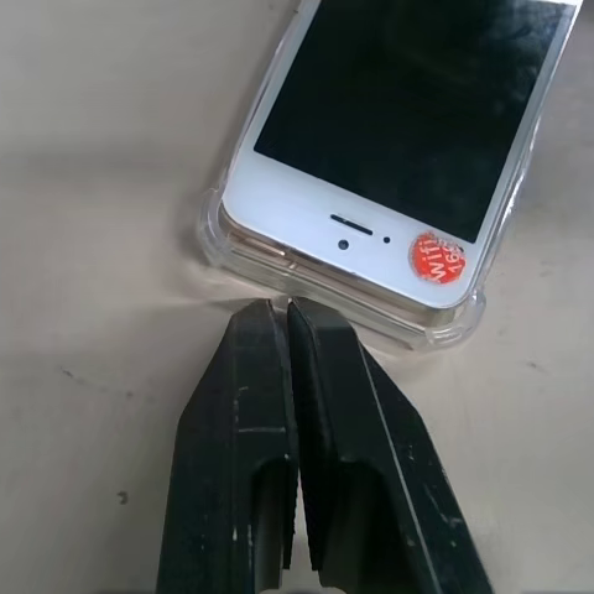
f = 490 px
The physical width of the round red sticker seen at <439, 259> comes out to 1 centimeter.
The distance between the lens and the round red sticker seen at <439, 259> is 10 centimeters.
